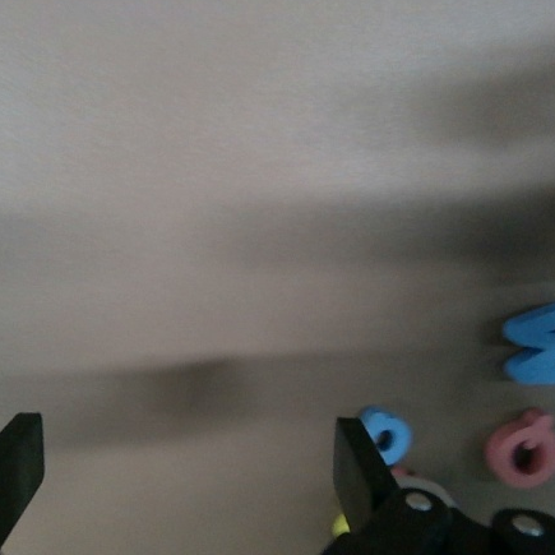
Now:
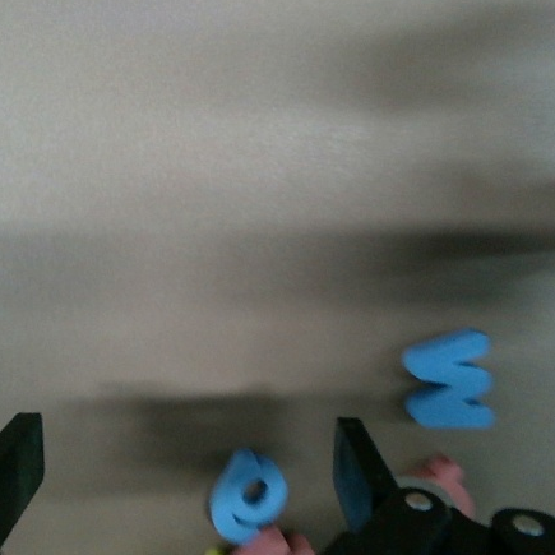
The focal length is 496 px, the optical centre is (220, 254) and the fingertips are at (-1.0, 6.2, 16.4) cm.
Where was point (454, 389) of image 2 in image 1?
[547, 353]
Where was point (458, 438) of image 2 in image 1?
[551, 392]
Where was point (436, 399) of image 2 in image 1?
[531, 361]
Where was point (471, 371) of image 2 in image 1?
out of view
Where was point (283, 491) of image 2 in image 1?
[408, 437]
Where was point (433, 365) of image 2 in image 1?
[528, 333]
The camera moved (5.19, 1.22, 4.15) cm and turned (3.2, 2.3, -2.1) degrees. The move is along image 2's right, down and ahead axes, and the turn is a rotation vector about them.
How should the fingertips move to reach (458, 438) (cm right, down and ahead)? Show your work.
Same point in image 1: (551, 392)
Lens distortion: small
Corrected for the turn = (551, 392) rotated by (-3.2, -2.3, 2.1) degrees = (523, 430)
Disparity in x = 523 - 458 = 65 px
Pixels from centre = 523 - 220 = 303 px
Depth = (focal length * move right - pixels from centre * move ahead) / disparity = (496 * 5.19 - 303 * 4.15) / 65 = (2574.24 - 1257.45) / 65 = 1316.79 / 65 = 20.3 cm
Right of the camera ≈ 9.8 cm
Down from the camera ≈ 7.6 cm
Offset = (right, down, depth) - fingertips = (9.8, 7.6, 20.3) - (-1.0, 6.2, 16.4) = (10.8, 1.4, 3.9) cm
Between the fingers? no
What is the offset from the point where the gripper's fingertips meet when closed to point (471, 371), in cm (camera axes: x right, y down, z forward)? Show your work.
Same point in image 1: out of view, so can't triangulate
Depth by eye ≈ 19.2 cm
Right of the camera = (x - centre x) * depth / focal length = (471 - 220) * 19.2 / 496 = 9.7 cm
Down from the camera = (y - centre y) * depth / focal length = (371 - 254) * 19.2 / 496 = 4.5 cm
Offset = (right, down, depth) - fingertips = (9.7, 4.5, 19.2) - (-1.0, 6.2, 16.4) = (10.7, -1.7, 2.8) cm
Between the fingers? no
